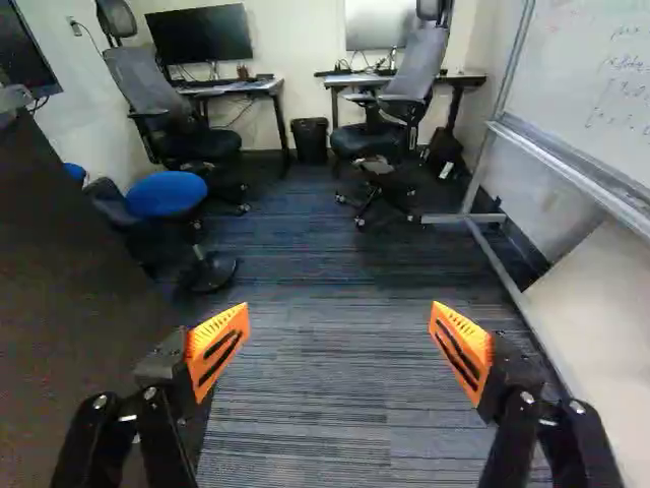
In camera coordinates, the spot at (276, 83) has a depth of two hundred six centimetres.
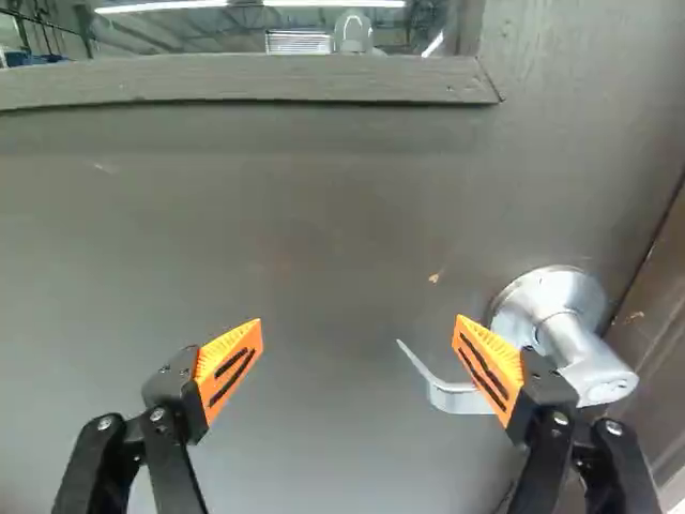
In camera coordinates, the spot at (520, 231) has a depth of eighteen centimetres.
